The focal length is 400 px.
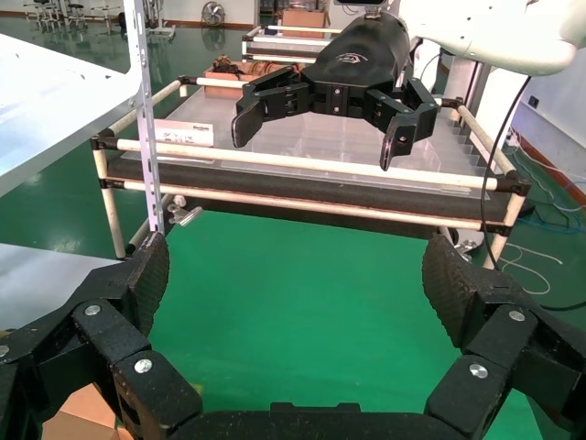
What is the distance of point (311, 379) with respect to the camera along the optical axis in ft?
1.700

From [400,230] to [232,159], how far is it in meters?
0.457

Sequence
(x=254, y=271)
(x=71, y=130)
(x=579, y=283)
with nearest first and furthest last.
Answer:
(x=71, y=130) → (x=254, y=271) → (x=579, y=283)

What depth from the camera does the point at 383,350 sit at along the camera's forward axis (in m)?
0.566

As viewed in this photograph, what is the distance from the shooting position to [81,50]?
3742 mm

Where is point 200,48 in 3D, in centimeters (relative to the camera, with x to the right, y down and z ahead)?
(-99.9, -183.9, 423.8)

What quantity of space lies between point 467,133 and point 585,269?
3.775 ft

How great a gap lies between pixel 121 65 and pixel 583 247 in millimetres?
3603

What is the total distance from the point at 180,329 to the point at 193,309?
41 mm

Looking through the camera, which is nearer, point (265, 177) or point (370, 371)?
point (370, 371)

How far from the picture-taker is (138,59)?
0.608 m

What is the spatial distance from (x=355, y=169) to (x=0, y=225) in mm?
1899

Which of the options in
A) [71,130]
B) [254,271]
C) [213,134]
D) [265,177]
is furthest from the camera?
[213,134]

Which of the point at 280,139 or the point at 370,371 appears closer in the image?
the point at 370,371

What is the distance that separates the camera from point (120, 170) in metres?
1.033

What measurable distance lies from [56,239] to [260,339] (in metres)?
1.716

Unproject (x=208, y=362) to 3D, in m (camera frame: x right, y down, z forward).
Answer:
(-0.113, 0.190, 0.524)

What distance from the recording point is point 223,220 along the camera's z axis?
80.2 centimetres

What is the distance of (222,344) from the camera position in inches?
21.72

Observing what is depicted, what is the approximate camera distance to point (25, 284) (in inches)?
31.21

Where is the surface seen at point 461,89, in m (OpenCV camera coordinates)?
(0.624, -0.484, 1.503)

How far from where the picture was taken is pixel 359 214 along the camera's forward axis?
0.972 metres

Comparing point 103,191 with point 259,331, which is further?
point 103,191
